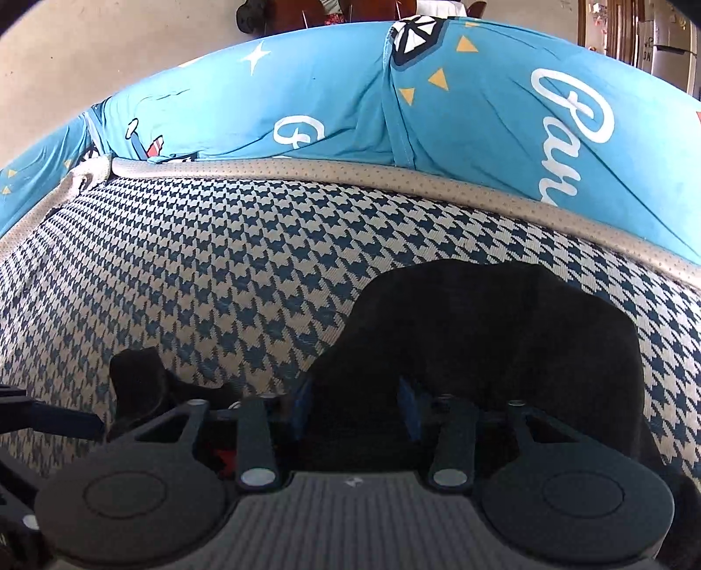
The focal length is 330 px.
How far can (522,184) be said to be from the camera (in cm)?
26.0

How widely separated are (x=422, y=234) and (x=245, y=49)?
35.1 cm

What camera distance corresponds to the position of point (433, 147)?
0.278 m

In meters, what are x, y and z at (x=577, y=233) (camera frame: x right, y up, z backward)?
(0.195, 0.062, -0.231)

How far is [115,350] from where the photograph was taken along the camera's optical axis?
0.209 meters

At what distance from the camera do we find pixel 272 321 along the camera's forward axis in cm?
20.8

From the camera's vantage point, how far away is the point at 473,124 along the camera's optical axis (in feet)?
0.828

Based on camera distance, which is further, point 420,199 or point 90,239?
point 90,239

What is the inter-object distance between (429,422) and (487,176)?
26.6 cm

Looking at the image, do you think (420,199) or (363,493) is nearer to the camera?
(363,493)

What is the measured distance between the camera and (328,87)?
29.4cm

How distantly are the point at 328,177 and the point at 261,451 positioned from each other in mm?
303

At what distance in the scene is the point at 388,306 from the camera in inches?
5.90

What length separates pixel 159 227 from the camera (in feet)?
1.038

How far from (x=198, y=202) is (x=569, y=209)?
39.4 centimetres

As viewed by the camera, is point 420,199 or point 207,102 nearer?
point 420,199

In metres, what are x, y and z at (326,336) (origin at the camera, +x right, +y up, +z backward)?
(-0.016, -0.019, -0.195)
